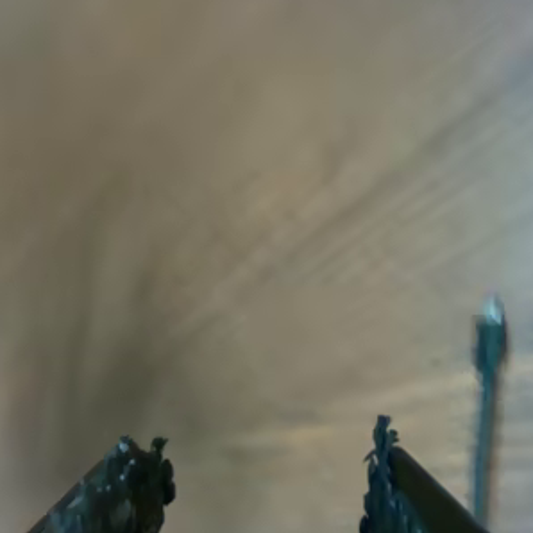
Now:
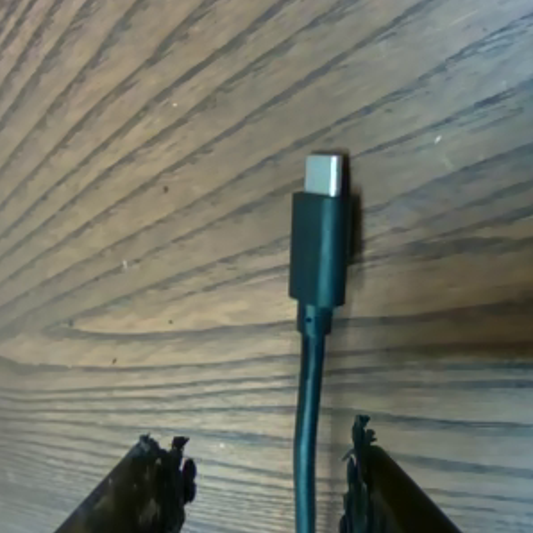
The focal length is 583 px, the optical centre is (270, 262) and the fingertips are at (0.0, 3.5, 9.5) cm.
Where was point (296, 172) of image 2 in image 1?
[477, 312]
